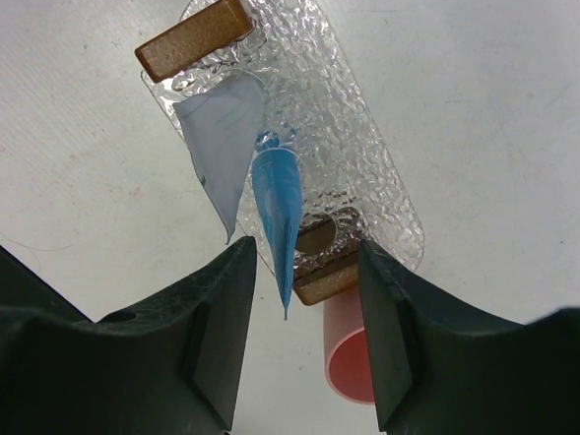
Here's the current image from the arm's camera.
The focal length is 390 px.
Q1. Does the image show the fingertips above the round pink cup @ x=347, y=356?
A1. Yes.

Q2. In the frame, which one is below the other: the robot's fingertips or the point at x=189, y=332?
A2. The point at x=189, y=332.

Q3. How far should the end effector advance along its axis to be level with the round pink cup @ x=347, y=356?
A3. Roughly 16 mm.

